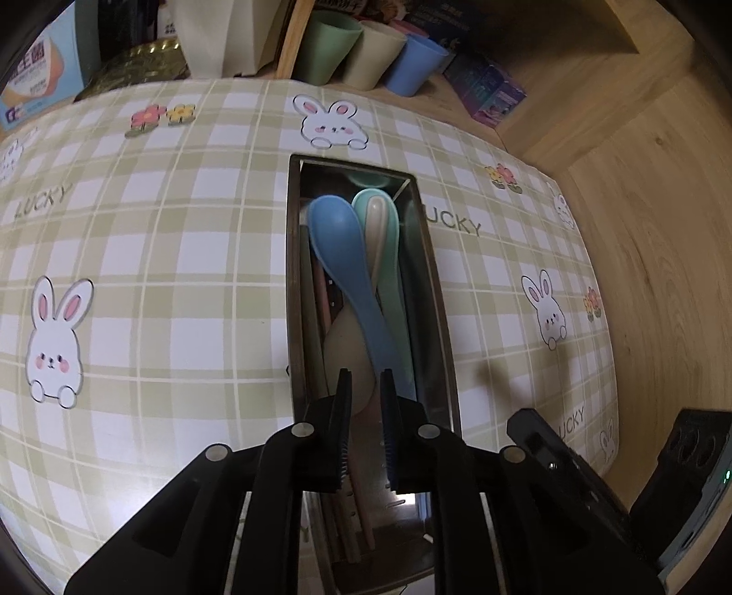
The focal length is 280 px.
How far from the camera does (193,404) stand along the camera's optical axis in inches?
5.38

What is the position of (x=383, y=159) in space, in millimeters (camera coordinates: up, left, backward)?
(144, -19, -255)

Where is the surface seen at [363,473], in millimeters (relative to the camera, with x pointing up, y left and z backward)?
(-110, 0, -160)

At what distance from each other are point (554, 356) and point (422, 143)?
11.54 inches

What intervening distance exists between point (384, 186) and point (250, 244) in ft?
0.356

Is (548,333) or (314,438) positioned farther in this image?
(548,333)

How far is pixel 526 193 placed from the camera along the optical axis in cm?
36.0

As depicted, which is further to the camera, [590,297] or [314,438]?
[590,297]

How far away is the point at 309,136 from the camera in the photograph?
0.230 metres

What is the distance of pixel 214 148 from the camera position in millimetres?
190

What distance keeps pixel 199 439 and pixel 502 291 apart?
0.282 metres

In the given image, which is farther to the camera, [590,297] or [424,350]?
[590,297]

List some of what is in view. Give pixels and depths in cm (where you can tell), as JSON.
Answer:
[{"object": "beige spoon", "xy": [346, 347], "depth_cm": 16.2}, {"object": "mint spoon", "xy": [393, 223], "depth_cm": 20.0}, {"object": "wooden wall", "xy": [641, 228]}, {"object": "blue spoon", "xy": [341, 242], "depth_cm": 17.3}, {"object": "long metal utensil box", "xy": [436, 293], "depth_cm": 17.4}]

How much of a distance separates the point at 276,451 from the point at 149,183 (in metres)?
0.221

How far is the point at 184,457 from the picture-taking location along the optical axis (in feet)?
0.405

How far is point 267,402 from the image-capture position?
155 mm

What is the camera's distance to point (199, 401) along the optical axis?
0.455 feet

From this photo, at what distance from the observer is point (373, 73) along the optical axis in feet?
0.993
